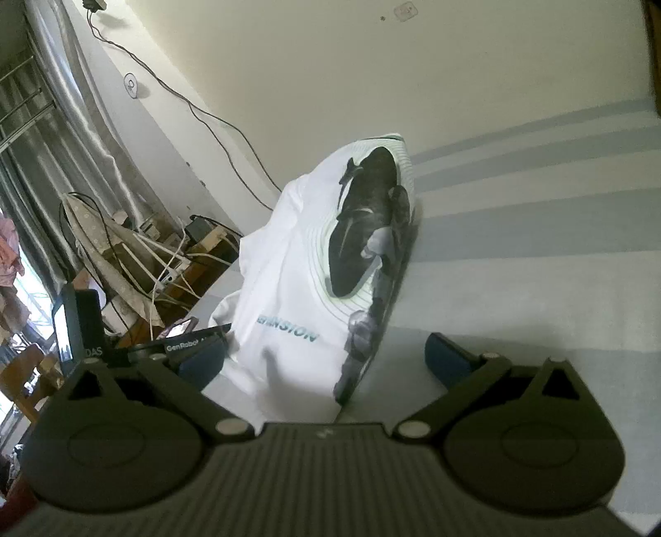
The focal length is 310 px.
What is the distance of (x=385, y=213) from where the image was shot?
186mm

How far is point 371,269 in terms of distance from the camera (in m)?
0.176

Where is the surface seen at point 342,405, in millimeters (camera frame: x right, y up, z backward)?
(5, -70, -156)

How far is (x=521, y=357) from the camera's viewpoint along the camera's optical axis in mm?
112

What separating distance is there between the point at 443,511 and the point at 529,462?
21 millimetres

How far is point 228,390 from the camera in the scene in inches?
9.67

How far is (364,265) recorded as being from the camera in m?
0.178

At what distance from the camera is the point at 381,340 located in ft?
0.589

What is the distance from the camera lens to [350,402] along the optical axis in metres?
0.158

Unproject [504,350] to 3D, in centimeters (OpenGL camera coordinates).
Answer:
(7.8, -3.4, -12.0)

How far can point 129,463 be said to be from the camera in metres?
0.041

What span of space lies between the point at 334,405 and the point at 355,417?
0.047 ft

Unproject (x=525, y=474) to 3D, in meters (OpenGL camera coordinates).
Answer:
(0.036, -0.037, -0.040)

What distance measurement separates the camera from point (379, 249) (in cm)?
17.8
